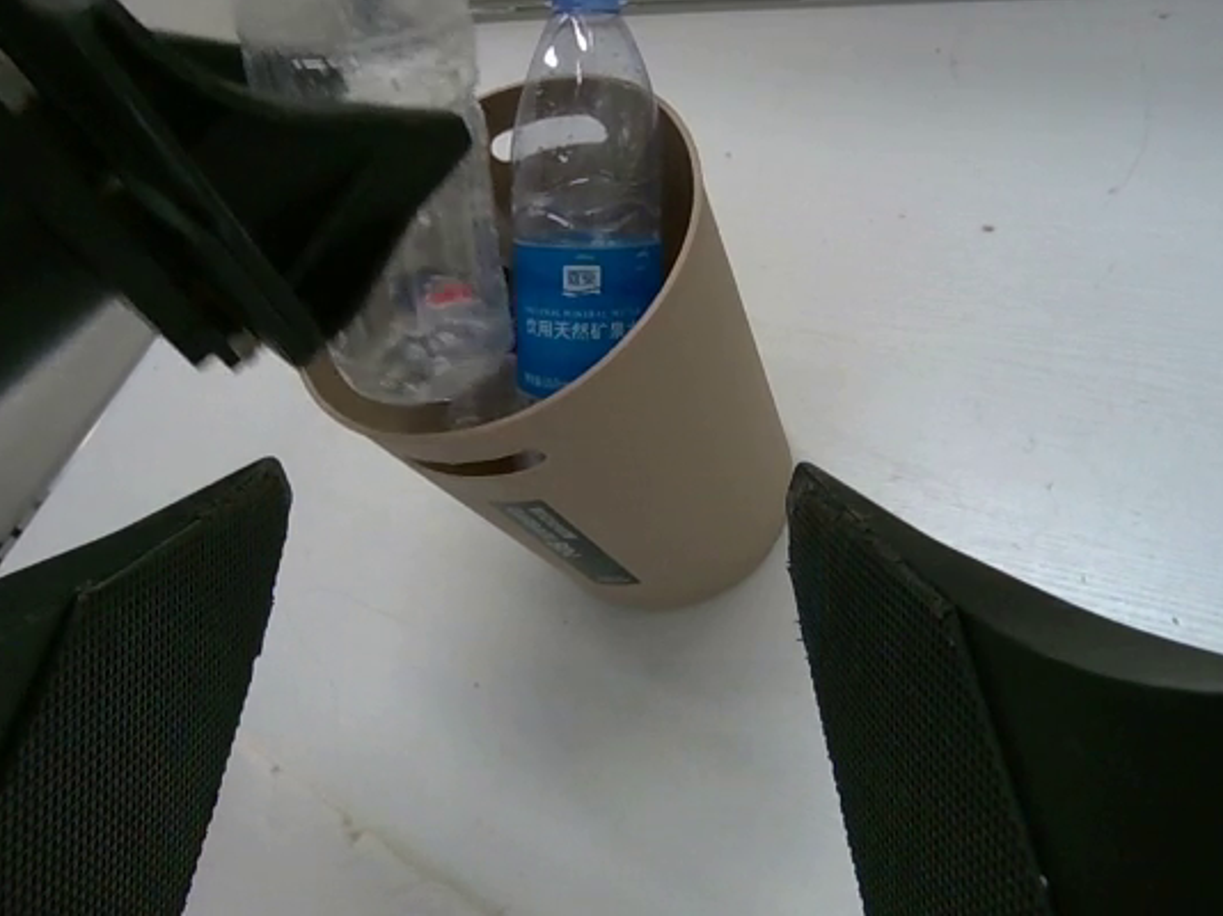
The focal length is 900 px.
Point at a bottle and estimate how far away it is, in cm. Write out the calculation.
Pixel: (585, 154)
Edge pixels: (514, 171), (658, 171)
Size in the image = 658 − 514 = 144 px
True size ≈ 6.0 cm
Depth = focal length × true size ÷ size in the image = 900 × 6.0 ÷ 144 = 37.5 cm
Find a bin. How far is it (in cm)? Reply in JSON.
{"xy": [642, 479], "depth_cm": 38.3}
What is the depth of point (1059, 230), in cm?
54.8
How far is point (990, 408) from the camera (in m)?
0.505
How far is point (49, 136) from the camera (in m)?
0.174
